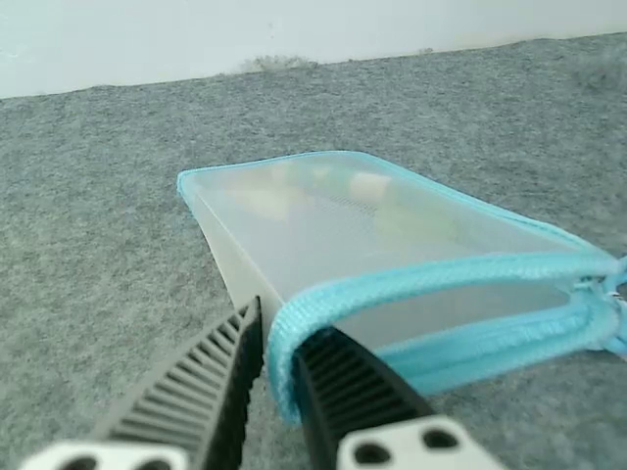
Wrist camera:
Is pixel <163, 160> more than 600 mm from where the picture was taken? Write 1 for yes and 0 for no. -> 0
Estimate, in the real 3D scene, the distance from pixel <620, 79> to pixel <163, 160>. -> 399 mm
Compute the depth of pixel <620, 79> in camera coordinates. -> 393 mm
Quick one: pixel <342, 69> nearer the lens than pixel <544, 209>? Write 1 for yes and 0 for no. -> 0
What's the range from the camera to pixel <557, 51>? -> 430 mm
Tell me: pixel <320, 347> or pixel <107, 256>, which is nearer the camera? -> Pixel <320, 347>
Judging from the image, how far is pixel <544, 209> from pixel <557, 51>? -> 234 mm
